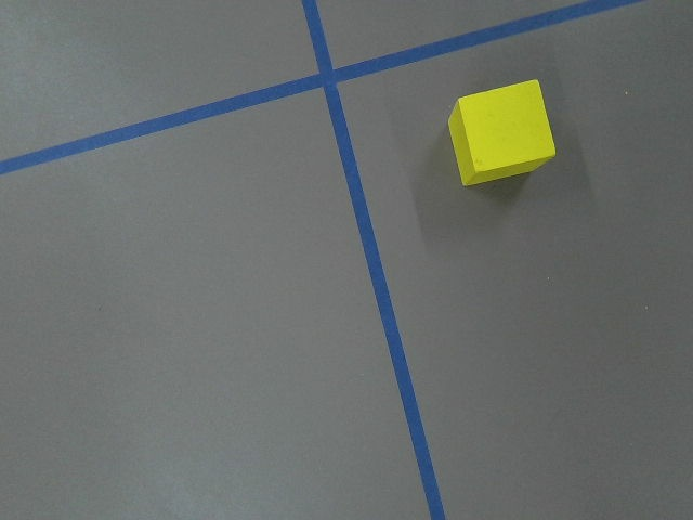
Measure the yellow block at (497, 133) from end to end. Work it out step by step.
True span ≈ 6.2 cm
Edges: (453, 144), (548, 121)
Span in the image = √((548 − 453)² + (144 − 121)²) = 98 px
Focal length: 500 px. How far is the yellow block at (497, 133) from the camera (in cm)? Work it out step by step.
Depth = focal length × true span ÷ span in the image = 500 × 6.2 ÷ 98 = 31.6 cm
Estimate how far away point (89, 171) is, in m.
0.38
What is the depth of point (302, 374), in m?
0.37
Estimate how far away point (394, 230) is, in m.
0.36
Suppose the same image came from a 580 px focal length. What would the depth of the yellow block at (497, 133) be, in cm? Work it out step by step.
Depth = focal length × true span ÷ span in the image = 580 × 6.2 ÷ 98 = 36.7 cm
